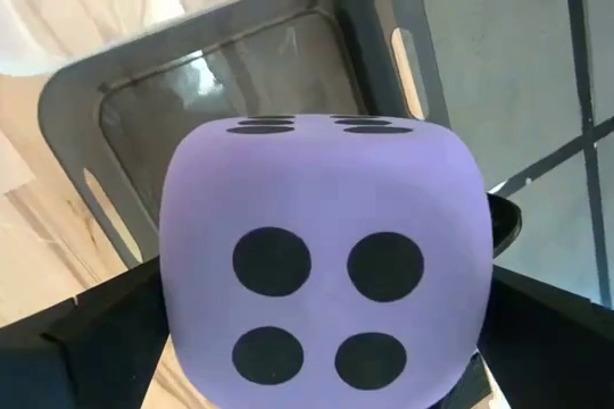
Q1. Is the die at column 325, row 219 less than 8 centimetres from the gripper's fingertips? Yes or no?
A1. yes

